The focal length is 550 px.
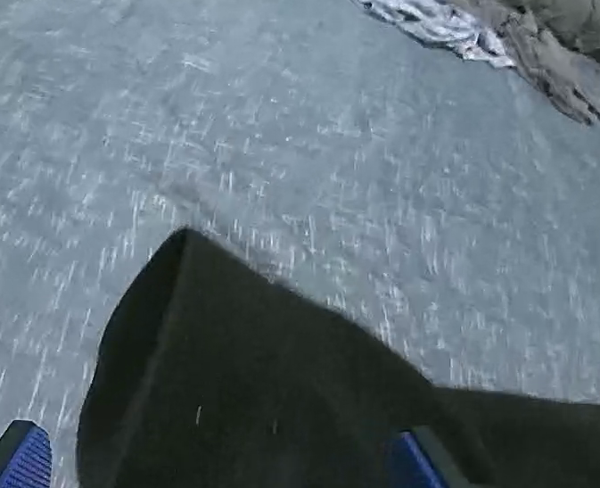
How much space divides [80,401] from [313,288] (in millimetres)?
138

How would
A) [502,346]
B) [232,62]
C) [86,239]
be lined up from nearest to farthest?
[86,239] → [502,346] → [232,62]

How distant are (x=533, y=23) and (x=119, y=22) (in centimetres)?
63.3

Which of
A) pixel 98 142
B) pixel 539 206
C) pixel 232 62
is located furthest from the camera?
pixel 539 206

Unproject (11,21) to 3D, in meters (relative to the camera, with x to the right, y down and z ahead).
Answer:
(-0.207, -0.169, 0.342)

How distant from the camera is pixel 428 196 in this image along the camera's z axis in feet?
1.298

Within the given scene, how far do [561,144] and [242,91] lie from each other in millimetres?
396

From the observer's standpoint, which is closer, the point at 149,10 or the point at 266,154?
the point at 266,154

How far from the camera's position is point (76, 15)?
37.3 centimetres

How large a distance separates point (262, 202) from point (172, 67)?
0.435ft

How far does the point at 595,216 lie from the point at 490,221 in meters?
0.190

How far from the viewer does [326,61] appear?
456 mm

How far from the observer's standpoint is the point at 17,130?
0.925 ft

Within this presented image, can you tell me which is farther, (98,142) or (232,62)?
(232,62)

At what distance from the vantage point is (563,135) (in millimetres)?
601

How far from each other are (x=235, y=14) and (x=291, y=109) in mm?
129

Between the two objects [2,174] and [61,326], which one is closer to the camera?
[61,326]

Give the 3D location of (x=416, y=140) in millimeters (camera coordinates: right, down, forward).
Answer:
(96, -84, 435)

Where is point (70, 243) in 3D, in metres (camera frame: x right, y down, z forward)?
(-0.112, -0.001, 0.253)

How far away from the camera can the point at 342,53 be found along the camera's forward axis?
47.5 cm

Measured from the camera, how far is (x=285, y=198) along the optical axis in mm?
334

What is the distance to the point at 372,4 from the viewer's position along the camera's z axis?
56.0cm

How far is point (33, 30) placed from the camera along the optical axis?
1.130ft
